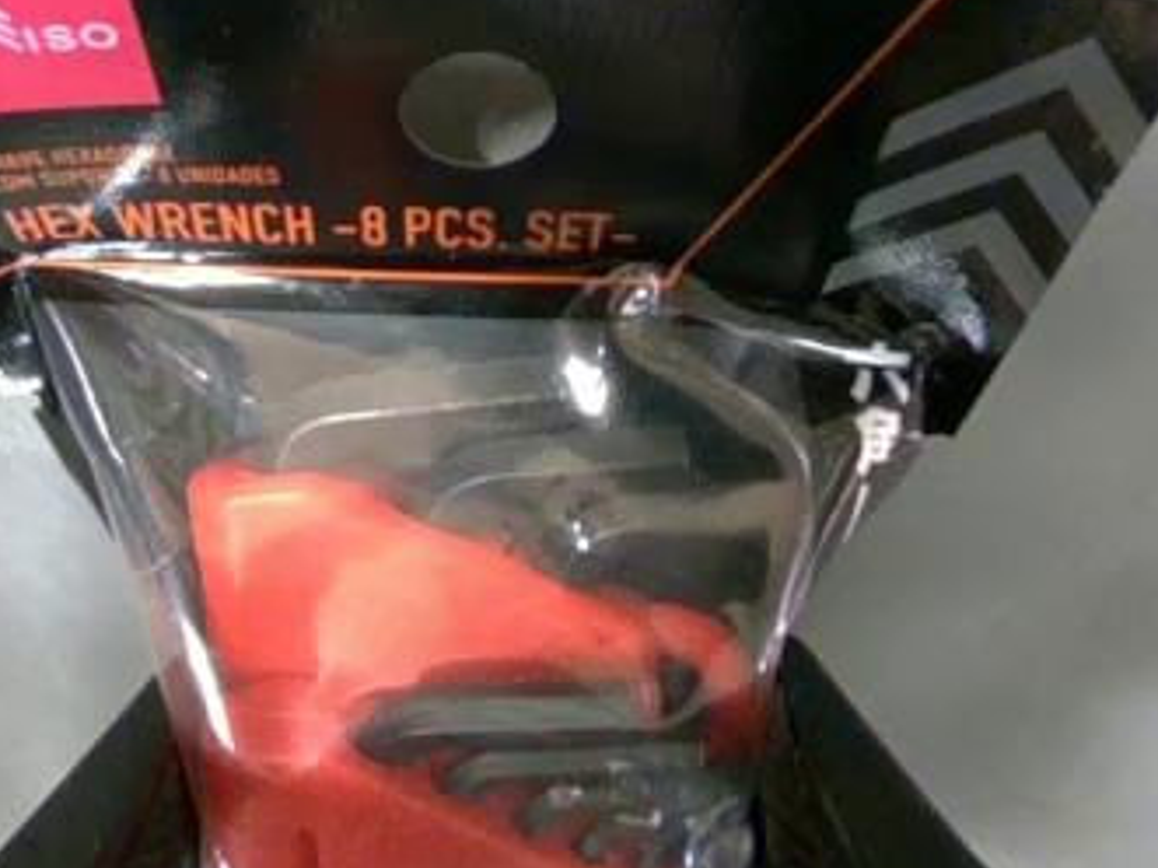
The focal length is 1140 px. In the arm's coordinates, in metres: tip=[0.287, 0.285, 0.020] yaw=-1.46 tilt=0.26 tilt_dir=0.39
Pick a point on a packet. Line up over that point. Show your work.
Packet: at (474, 323)
Spot straight below the gripper: (477, 708)
Gap right in the picture ≈ 0.000 m
Gap up in the picture ≈ 0.036 m
Picture right, in the arm's axes = (cos(yaw), sin(yaw)) = (cos(-1.46), sin(-1.46)) = (0.111, -0.994)
Picture up, in the arm's axes = (-sin(yaw), cos(yaw)) = (0.994, 0.111)
Move = gap right × picture right + gap up × picture up = 0.000 × (0.111, -0.994) + 0.036 × (0.994, 0.111) = (0.036, 0.004) m
New position = tip + move = (0.287, 0.285) + (0.036, 0.004) = (0.323, 0.289) m
Length of the move = √(0.036² + 0.004²) = 0.036 m
Lined up to begin with (within 0.02 m)? 0.036 ≥ 0.02, so no
